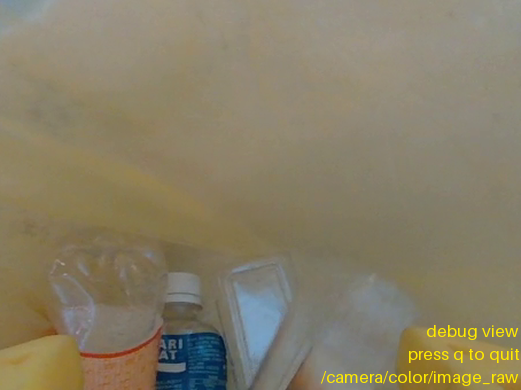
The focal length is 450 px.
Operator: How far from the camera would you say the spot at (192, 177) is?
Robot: 21.4 cm
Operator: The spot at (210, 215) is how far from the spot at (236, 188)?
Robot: 2.0 cm
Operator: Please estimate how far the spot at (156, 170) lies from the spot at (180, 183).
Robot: 1.4 cm
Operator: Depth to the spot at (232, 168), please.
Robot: 21.4 cm
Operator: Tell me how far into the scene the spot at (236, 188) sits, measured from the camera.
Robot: 22.0 cm
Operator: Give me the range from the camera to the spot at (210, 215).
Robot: 22.8 cm
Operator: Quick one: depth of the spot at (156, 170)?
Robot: 20.7 cm
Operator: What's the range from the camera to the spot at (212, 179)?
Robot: 21.6 cm
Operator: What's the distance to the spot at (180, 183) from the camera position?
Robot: 21.5 cm
